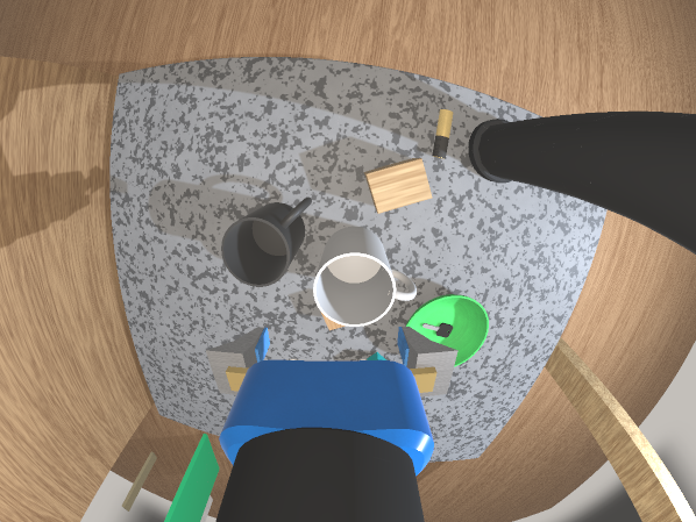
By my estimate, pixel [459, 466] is 166 centimeters from the camera.
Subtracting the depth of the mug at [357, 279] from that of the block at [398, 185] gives -10 centimeters.
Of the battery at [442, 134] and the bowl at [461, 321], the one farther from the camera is the bowl.
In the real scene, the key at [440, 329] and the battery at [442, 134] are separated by 30 centimeters, point to point.
